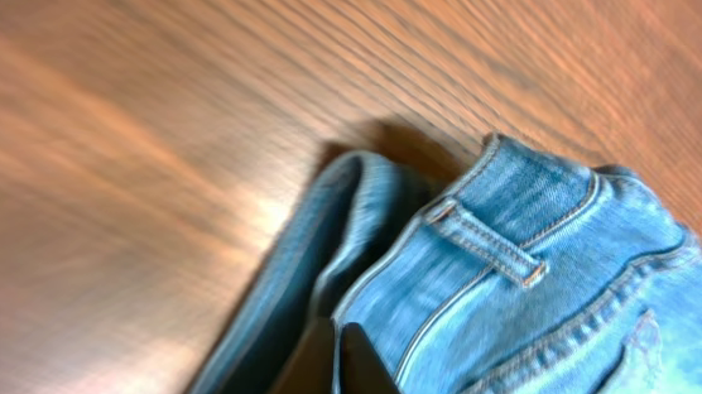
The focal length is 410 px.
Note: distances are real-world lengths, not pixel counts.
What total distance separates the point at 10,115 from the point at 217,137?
0.223 ft

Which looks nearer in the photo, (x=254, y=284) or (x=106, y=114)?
(x=106, y=114)

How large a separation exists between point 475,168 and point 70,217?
0.147 metres

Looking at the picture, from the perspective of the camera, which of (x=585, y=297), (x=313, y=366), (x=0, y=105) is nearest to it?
(x=313, y=366)

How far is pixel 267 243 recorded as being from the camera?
0.564 feet

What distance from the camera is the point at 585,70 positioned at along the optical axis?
0.224 m

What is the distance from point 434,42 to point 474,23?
0.024m

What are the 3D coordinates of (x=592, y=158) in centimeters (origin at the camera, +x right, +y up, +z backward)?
(13.7, 2.2, -23.4)

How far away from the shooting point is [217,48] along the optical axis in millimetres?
156

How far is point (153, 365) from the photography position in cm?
16.1

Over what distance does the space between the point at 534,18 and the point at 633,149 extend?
0.340 feet

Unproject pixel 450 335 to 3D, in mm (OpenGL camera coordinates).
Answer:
(39, -54, -162)

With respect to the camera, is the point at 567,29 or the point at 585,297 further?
the point at 567,29

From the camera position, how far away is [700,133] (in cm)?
26.5

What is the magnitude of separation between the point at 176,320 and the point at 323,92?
4.36 inches

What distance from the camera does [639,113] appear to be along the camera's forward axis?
0.244m

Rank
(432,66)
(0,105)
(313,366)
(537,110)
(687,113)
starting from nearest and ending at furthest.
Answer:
(313,366) < (0,105) < (432,66) < (537,110) < (687,113)

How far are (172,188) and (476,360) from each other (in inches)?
5.40

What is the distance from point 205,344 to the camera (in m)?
0.168

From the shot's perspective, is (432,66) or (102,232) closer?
(102,232)

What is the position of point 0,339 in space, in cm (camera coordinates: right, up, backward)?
(-12.4, -5.0, -14.1)

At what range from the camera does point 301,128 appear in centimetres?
17.1

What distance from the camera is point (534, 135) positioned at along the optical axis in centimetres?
21.7
